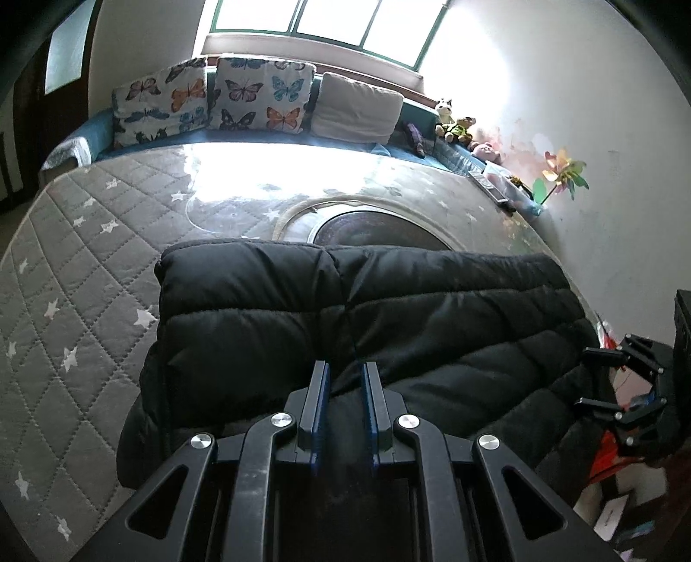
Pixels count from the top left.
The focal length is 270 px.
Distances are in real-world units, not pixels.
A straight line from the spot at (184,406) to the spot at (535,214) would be 180 cm long.
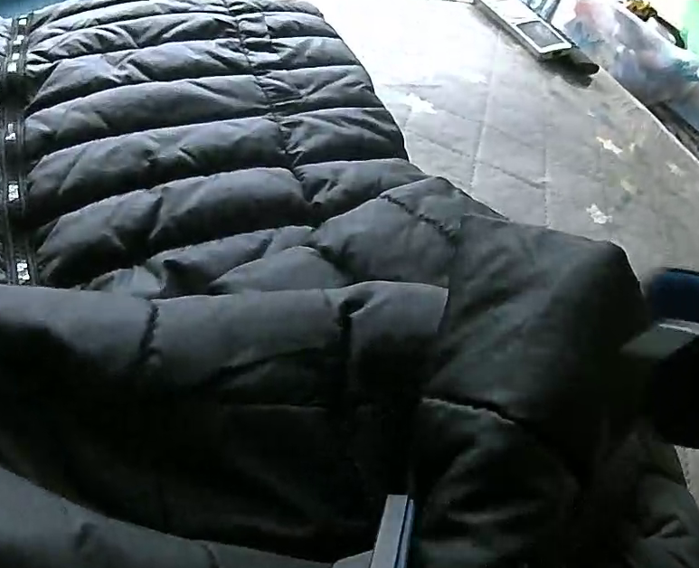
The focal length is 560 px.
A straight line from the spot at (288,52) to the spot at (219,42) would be 5 cm long.
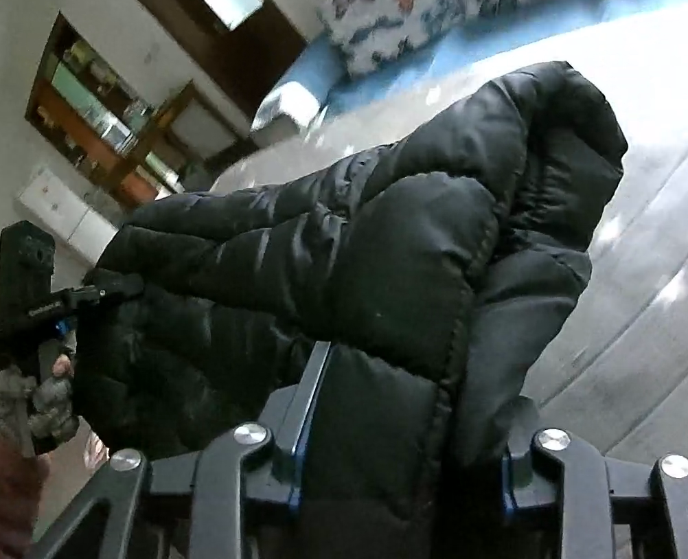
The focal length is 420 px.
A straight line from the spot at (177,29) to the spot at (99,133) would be 167 cm long.
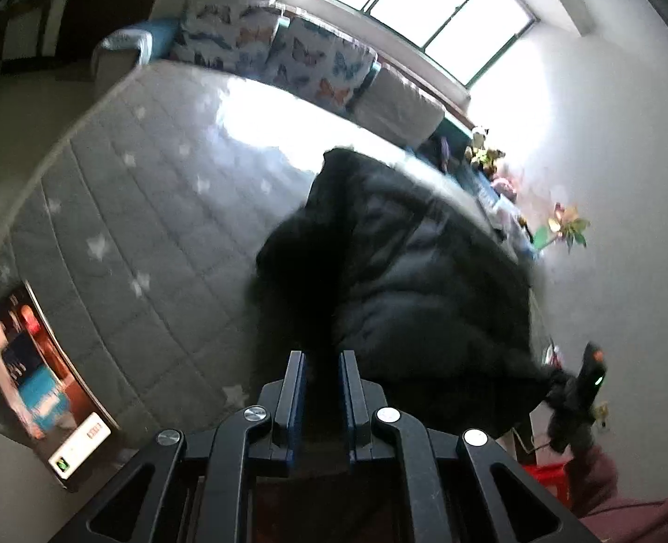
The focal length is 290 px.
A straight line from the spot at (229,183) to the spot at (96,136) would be 24 cm long.
